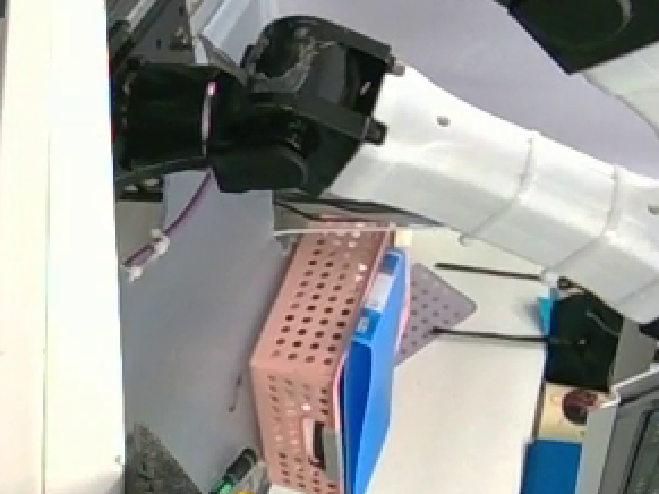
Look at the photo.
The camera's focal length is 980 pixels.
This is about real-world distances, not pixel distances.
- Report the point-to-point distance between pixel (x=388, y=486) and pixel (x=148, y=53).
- Roughly 2372 mm
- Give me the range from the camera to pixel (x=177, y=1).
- Roughly 639 mm
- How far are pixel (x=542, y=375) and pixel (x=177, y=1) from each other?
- Roughly 2609 mm
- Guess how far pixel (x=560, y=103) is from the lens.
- Roughly 857 mm
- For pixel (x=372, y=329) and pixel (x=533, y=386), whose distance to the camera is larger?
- Pixel (x=533, y=386)
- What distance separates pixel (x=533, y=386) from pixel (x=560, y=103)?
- Roughly 2305 mm
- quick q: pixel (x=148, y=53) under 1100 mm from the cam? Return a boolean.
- True
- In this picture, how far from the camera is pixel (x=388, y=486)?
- Roughly 2824 mm
